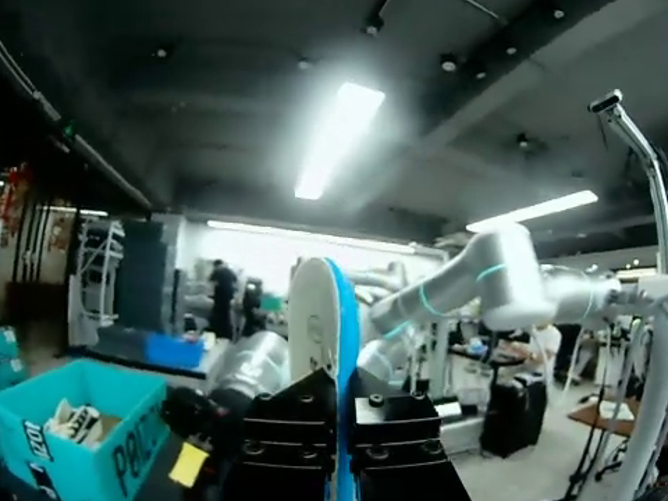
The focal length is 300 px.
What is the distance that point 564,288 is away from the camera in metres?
0.438

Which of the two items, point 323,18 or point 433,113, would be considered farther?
point 433,113

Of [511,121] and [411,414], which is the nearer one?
[411,414]

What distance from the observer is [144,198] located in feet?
12.718

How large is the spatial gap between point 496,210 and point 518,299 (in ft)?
13.634

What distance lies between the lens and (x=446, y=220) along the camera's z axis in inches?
182.80

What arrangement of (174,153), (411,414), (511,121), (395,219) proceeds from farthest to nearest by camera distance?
(395,219) → (174,153) → (511,121) → (411,414)

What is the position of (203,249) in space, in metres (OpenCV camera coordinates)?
(-2.155, -0.027, 4.545)

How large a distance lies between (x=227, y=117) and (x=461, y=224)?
3844 millimetres

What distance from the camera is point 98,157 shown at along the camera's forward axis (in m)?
2.804

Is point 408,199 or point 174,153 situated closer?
point 174,153

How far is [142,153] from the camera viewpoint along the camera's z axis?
311.8 centimetres

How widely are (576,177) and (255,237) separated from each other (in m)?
4.763

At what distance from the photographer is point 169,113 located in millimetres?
2447

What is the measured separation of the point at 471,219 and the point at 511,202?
0.823m

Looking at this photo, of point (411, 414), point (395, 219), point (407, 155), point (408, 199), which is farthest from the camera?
point (395, 219)

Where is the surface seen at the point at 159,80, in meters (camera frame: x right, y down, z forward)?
(-1.564, -1.544, 1.963)

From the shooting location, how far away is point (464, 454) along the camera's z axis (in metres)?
1.590

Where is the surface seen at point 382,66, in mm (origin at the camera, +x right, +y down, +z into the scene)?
(352, -1399, 1890)

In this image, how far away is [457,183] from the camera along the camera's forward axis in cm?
341.6

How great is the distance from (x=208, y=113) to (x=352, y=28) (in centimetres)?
166.7

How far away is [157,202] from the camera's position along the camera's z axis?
159.39 inches

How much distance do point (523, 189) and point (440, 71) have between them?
224.9 centimetres
